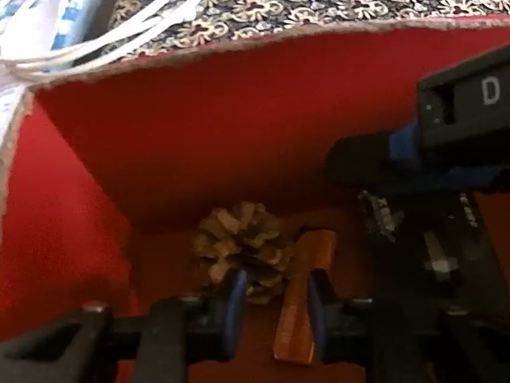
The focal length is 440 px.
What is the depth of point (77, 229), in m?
0.165
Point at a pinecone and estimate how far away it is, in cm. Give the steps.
Location: (247, 238)
Edges: (193, 245), (290, 257)
Apparent size = sqrt((290 - 193)^2 + (257 - 245)^2) = 98 px
Physical size ≈ 4.7 cm
Depth = focal length * physical size / apparent size = 440 * 4.7 / 98 = 21.1 cm
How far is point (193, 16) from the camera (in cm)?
34.4
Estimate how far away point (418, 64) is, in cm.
15.5
